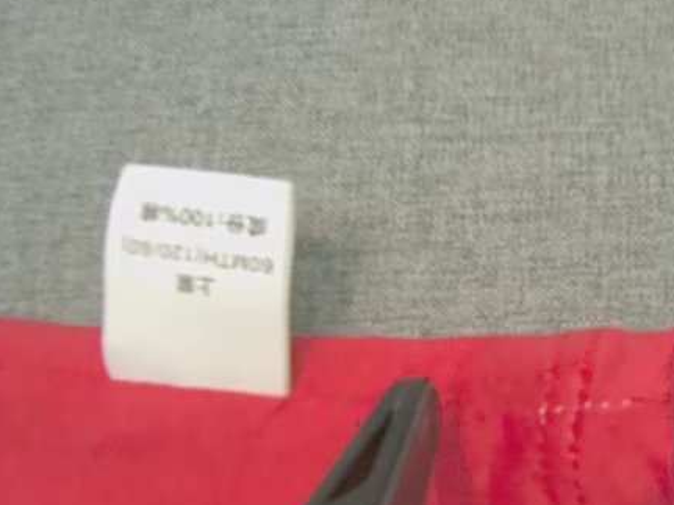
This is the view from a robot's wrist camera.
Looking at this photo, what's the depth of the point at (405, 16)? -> 143 millimeters
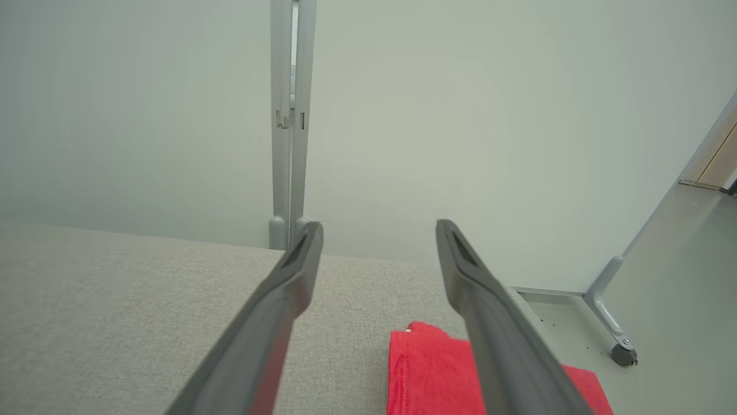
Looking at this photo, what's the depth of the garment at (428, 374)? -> 240 millimeters
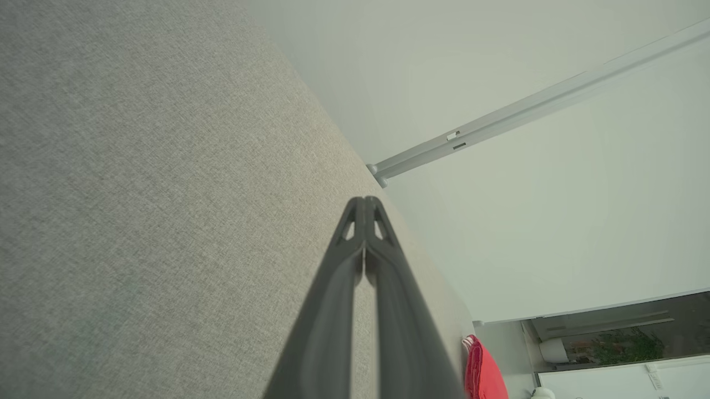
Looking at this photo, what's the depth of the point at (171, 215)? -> 174 millimeters
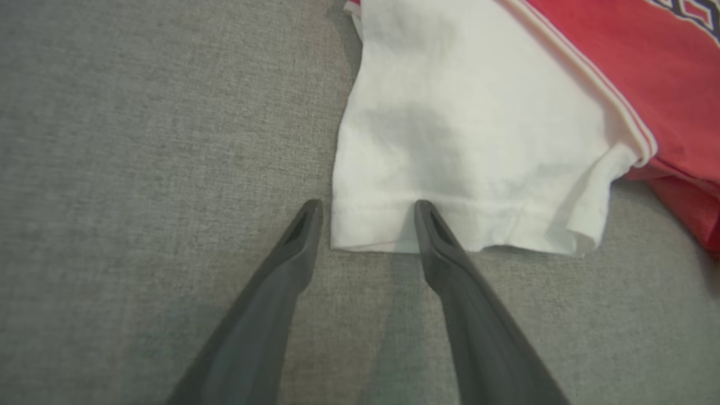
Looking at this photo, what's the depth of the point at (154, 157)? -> 86 millimeters
